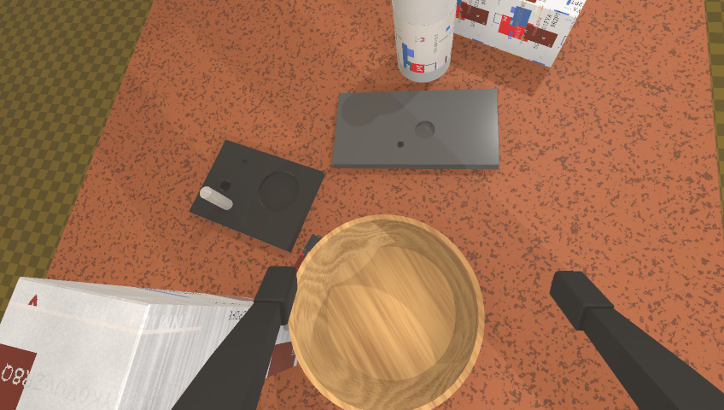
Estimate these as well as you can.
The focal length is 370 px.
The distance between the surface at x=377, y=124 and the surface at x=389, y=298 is 6 in.
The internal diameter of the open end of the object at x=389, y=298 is 5 in.
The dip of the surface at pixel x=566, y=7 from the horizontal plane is 0°.
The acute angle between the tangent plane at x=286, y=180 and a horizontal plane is 0°.
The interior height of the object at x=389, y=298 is 2 in.
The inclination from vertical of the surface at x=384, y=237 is 12°.
